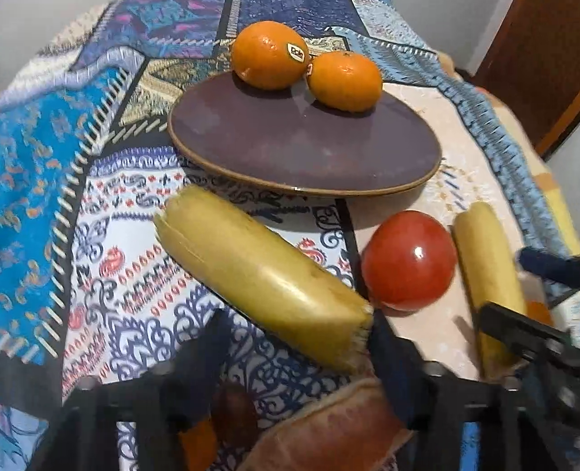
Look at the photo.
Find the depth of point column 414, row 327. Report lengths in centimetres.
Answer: 13.0 centimetres.
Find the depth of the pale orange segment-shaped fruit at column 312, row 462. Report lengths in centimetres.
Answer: 7.4 centimetres.
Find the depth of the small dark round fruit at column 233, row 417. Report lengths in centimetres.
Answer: 9.2 centimetres.
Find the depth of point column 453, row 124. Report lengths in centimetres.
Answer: 22.8 centimetres.
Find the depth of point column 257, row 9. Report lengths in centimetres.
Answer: 31.7 centimetres.
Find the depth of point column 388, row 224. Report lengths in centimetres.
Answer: 12.3 centimetres.
